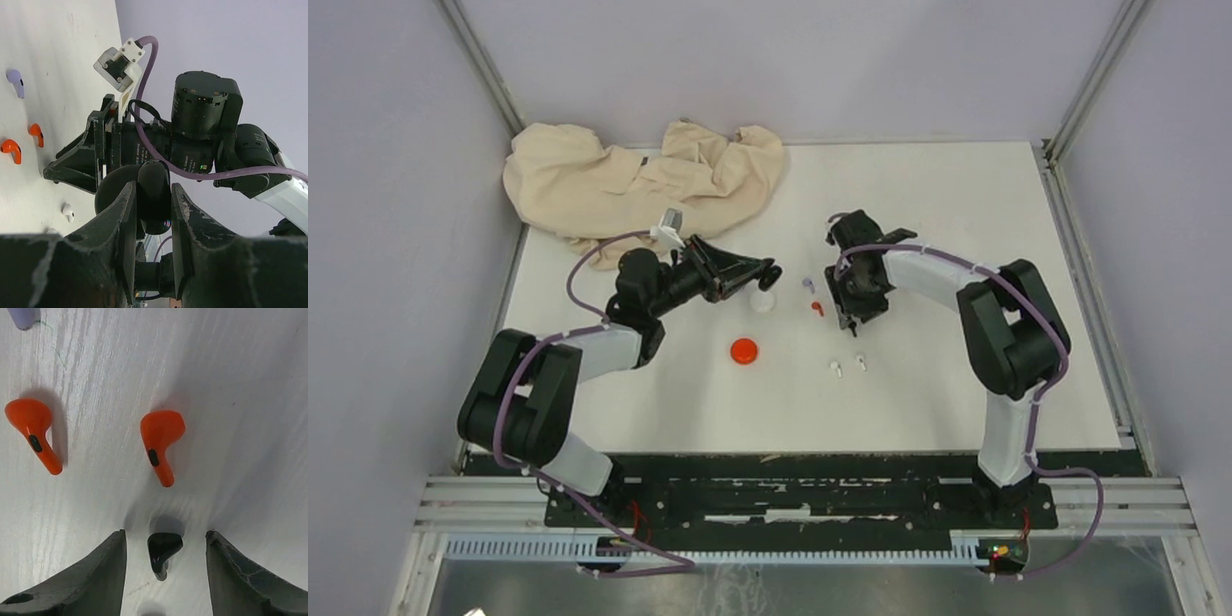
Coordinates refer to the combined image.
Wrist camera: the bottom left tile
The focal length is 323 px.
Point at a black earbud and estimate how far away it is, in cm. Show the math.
Location: (163, 549)
Edges: (151, 568), (170, 532)
Size in pixels = sqrt((170 - 151)**2 + (568 - 532)**2) = 41 px
Real size ~ 1.9 cm
Depth = focal length * real size / size in pixels = 323 * 1.9 / 41 = 15.0 cm
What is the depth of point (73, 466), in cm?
13.6
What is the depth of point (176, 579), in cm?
17.0
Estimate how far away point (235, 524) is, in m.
0.147
